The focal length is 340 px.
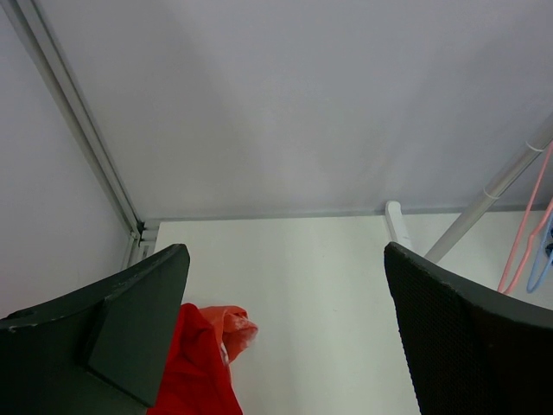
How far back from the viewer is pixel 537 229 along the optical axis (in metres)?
0.722

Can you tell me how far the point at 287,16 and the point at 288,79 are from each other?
0.091 m

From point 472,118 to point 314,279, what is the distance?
0.415 meters

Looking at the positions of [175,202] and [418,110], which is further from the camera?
[175,202]

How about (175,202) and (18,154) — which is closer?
(18,154)

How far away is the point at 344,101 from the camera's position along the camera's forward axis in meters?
0.562

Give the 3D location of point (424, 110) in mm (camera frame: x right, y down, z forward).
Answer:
(251, -171, 587)

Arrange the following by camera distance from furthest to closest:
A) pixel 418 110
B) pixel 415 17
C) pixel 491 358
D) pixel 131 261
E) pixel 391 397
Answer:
pixel 131 261, pixel 418 110, pixel 391 397, pixel 415 17, pixel 491 358

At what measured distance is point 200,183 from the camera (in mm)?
682

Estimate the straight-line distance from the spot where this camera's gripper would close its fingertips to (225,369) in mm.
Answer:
319

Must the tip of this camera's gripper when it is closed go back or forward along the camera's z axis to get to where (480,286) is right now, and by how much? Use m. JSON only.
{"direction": "back", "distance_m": 0.055}

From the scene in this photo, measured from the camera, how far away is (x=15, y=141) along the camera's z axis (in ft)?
1.338

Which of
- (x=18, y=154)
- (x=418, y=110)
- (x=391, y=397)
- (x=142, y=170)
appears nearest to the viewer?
(x=18, y=154)

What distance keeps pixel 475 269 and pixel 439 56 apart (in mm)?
418

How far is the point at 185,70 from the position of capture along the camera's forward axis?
50.2 centimetres

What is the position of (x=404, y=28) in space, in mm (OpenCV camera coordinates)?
(178, -257, 480)

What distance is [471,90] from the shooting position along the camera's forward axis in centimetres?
56.3

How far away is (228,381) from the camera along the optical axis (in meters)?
0.401

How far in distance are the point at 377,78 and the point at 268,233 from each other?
36.9cm

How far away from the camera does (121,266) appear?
0.701m

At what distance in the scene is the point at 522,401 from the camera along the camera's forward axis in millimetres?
65

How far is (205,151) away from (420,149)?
412 millimetres

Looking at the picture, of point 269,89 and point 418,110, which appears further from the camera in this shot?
point 418,110

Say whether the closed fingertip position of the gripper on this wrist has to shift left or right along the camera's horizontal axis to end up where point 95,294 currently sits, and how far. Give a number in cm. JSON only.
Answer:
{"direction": "left", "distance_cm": 5.1}

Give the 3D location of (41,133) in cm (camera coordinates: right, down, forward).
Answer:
(-32.9, -10.2, 45.7)

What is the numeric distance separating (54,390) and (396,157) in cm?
67.4

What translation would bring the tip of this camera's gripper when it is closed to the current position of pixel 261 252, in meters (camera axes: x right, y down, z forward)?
(-0.041, 0.072, 0.541)
